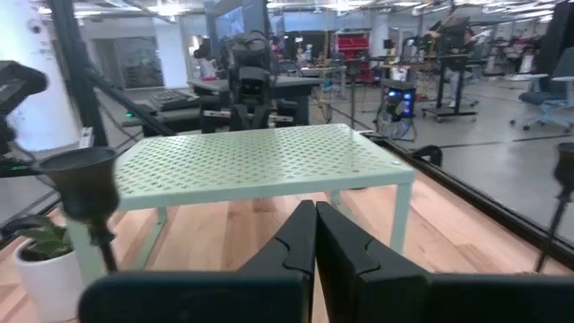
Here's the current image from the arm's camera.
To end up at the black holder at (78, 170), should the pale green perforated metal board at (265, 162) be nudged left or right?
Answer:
left
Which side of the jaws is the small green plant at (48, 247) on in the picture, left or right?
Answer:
left
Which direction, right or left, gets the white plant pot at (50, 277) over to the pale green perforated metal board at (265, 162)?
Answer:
right
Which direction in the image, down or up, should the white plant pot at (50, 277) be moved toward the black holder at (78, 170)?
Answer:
up
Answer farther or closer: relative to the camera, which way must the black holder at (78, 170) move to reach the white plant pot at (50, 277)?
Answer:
farther
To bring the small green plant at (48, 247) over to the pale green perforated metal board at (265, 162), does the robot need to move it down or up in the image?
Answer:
up
